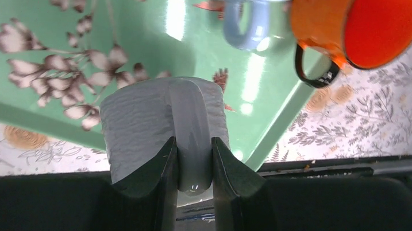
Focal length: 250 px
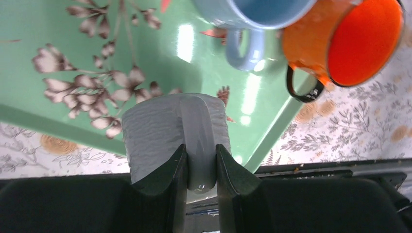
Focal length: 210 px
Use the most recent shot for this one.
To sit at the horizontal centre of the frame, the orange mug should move left.
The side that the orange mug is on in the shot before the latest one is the right.
